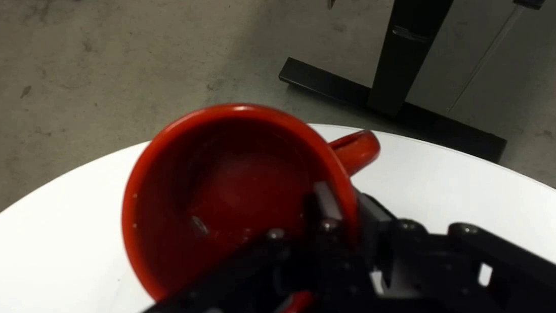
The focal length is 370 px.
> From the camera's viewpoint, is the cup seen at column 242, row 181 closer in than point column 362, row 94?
Yes
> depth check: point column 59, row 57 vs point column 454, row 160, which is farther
Point column 59, row 57
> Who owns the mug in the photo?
Can't tell from the photo.
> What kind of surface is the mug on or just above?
It is at a white tabletop with a curved edge.
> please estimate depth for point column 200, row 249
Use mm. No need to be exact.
195 mm
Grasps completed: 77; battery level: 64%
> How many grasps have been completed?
77 grasps have been completed.
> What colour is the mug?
The mug is red.
